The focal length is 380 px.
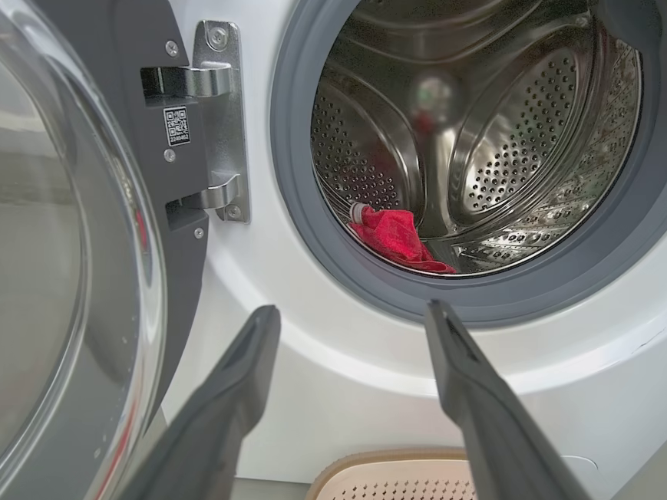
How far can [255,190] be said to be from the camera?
0.28 m

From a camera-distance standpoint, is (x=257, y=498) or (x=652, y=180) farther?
(x=257, y=498)

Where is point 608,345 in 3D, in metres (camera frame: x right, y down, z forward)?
(0.254, 0.089, 0.328)

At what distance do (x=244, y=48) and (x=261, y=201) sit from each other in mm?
103

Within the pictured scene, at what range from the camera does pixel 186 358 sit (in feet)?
1.17

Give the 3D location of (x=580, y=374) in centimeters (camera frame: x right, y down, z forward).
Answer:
(23.2, 11.8, 33.6)

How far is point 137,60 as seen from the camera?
0.18m

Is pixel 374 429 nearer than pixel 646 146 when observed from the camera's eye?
No

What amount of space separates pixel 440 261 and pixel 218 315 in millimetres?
219

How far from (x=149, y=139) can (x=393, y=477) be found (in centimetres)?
40.1

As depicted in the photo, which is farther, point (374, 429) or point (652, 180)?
point (374, 429)

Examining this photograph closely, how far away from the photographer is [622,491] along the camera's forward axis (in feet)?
1.55

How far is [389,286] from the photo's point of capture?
32.5cm

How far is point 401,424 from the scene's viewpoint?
389 mm

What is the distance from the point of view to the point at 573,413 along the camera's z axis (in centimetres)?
36.5

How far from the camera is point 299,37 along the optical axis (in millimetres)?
227

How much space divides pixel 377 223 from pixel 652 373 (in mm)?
297

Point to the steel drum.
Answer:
(525,119)
